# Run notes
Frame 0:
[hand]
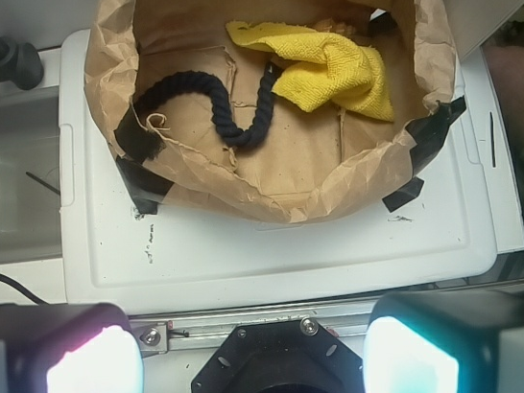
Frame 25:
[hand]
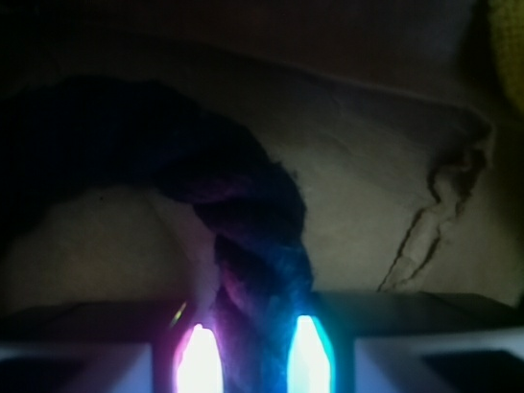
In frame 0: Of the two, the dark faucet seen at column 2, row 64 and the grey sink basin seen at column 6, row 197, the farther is the grey sink basin.
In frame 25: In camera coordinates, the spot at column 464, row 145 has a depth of 7.3 centimetres.
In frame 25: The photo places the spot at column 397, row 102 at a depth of 7.3 centimetres.
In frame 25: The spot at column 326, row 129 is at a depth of 7.3 centimetres.
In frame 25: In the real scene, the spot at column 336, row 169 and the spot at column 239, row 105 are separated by 2.6 centimetres, point to point.
